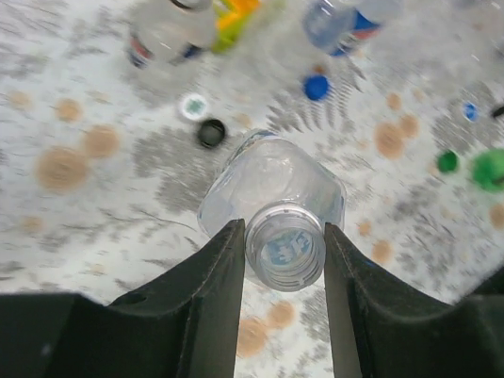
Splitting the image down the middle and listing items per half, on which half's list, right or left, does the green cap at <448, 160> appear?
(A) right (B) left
(A)
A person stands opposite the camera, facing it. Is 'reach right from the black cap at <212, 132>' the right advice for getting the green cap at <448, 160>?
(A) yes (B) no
(B)
